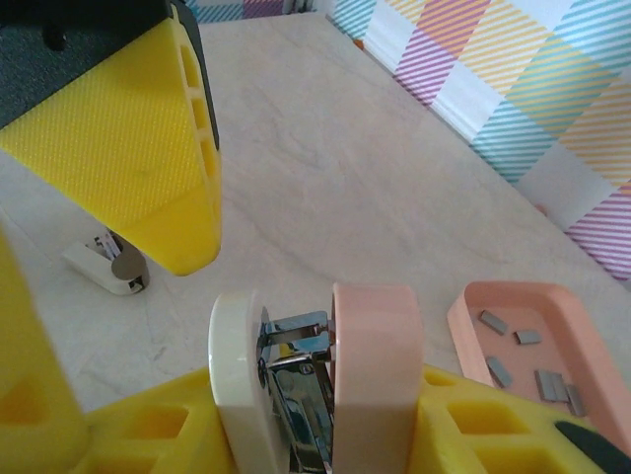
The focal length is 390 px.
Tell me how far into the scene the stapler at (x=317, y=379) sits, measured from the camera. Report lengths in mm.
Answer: Approx. 76 mm
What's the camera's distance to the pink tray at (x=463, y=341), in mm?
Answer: Approx. 344 mm
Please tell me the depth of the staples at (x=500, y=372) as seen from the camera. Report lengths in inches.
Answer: Approx. 13.9 in
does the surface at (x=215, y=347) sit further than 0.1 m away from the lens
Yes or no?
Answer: No
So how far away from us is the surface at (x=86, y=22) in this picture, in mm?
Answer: Approx. 88 mm
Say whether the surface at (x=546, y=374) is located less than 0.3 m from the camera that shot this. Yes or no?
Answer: No
